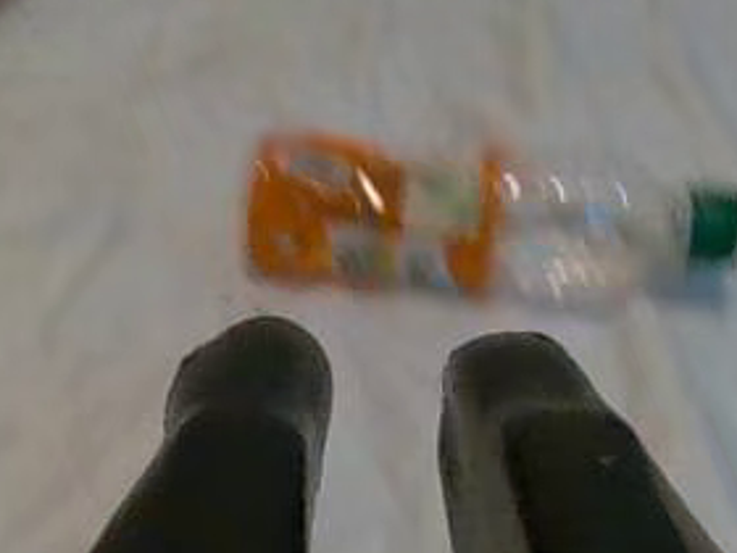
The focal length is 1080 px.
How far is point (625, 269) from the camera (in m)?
0.42
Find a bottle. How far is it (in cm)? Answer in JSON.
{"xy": [496, 222], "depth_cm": 40.4}
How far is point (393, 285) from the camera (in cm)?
42.6
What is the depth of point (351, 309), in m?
0.42
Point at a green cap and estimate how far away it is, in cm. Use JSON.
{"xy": [719, 206], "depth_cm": 39.3}
